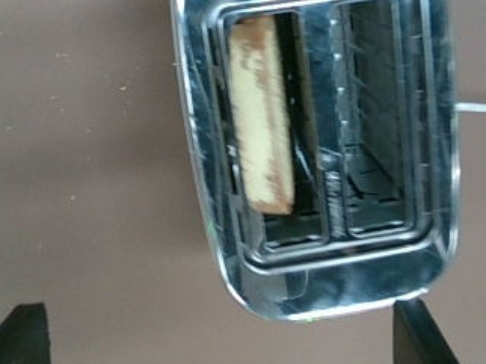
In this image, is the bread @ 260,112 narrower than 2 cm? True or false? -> False
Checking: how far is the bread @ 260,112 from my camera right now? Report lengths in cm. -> 32.0 cm
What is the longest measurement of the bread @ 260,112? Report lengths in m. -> 0.112 m
